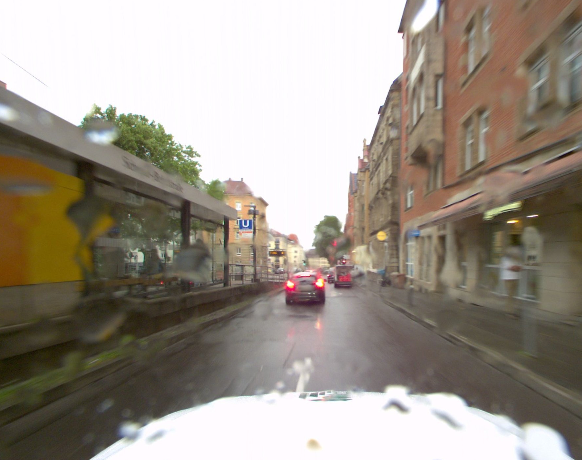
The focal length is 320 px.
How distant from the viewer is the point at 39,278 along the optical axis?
15.0 feet

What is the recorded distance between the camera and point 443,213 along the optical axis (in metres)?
12.0

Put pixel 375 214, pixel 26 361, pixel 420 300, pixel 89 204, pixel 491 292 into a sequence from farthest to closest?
pixel 375 214, pixel 420 300, pixel 491 292, pixel 89 204, pixel 26 361

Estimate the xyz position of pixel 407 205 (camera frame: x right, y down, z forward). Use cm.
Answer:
(793, -158, 2116)

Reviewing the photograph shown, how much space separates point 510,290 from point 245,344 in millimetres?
6721

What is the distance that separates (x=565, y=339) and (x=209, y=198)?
9.55m

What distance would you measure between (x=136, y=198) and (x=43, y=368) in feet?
11.7

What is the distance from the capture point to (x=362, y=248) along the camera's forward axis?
39.8 meters

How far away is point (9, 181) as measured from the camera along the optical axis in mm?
4245

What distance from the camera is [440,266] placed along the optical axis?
14324 millimetres

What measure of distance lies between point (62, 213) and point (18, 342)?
183 centimetres

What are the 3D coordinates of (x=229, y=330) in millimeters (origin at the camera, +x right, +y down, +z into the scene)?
(-1605, 2661, 8493)

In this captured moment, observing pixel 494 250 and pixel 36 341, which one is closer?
pixel 36 341

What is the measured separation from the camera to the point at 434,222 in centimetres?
1097

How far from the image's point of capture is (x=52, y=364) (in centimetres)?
456

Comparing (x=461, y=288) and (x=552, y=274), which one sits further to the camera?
(x=461, y=288)

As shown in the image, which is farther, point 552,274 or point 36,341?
point 552,274

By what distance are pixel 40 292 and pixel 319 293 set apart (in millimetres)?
9972

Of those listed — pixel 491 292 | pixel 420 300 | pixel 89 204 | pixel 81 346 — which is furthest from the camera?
pixel 420 300

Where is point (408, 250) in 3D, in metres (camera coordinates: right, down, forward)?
(8.18, 1.42, 21.32)

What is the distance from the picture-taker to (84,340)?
199 inches

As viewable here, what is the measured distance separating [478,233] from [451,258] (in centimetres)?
387

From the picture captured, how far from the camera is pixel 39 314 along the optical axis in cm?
451
